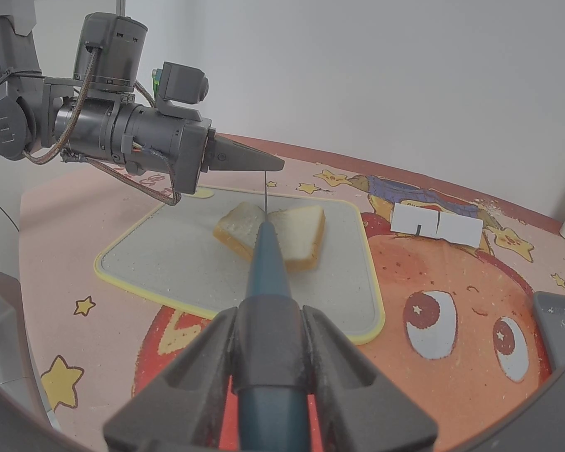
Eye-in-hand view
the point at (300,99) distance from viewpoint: 19.2 inches
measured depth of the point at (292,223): 8.0 inches
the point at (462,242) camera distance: 8.5 inches
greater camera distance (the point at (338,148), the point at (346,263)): The point at (338,148)
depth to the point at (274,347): 2.7 inches
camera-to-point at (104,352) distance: 4.3 inches
